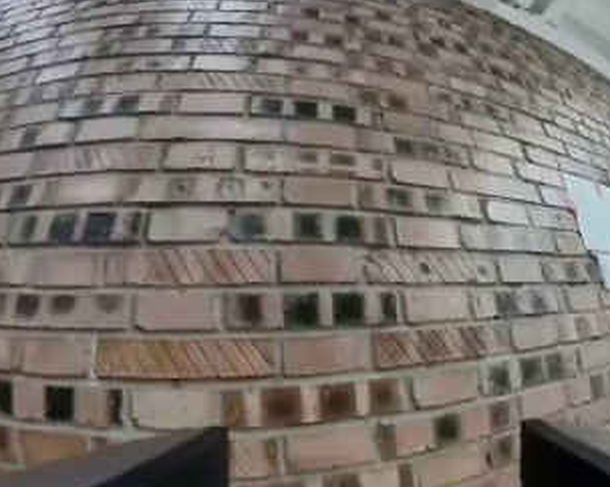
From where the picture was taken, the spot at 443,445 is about 33.8 cm away.
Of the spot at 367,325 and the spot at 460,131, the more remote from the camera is the spot at 460,131.
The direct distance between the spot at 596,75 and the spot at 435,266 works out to 141.4 cm.
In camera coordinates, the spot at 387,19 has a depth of 71.8 cm.
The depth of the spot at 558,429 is 5.4 cm.
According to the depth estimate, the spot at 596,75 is 89.6 cm from the camera.
